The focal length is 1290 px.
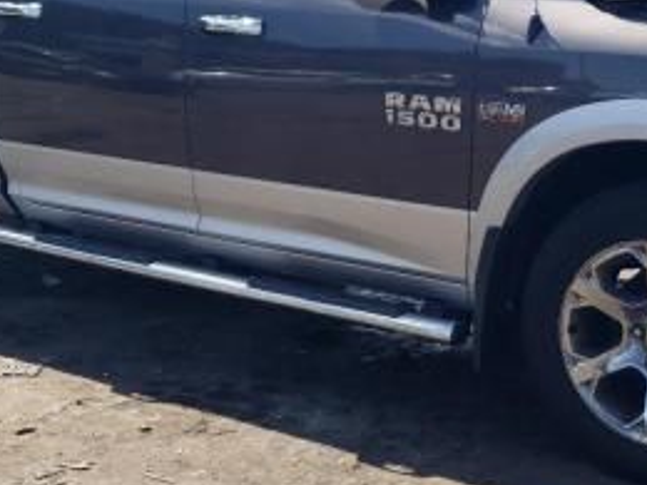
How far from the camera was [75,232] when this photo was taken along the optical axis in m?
5.31

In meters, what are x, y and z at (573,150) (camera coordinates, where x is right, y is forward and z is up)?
(0.70, 3.60, 0.26)

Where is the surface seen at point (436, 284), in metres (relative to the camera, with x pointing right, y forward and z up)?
(0.36, 4.08, -0.13)

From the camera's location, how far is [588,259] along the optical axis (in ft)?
12.0

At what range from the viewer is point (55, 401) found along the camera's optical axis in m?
4.72

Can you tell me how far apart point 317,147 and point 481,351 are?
34.2 inches

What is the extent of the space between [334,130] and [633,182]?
101cm

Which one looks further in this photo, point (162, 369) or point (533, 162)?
point (162, 369)

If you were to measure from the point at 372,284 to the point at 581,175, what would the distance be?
0.85m

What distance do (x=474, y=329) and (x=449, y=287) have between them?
0.60 feet

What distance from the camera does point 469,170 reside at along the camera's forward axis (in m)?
3.86

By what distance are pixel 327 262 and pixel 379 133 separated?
0.52m

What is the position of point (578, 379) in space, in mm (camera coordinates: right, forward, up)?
(751, 3751, -403)

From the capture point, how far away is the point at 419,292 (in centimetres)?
416

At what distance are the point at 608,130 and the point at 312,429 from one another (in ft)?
4.89

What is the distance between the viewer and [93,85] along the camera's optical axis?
487 cm

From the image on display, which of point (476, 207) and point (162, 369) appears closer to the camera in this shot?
point (476, 207)

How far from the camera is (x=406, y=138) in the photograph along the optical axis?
3988 millimetres

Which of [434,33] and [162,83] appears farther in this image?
[162,83]

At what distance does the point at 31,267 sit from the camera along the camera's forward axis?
662 centimetres

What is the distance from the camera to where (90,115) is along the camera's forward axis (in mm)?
4920
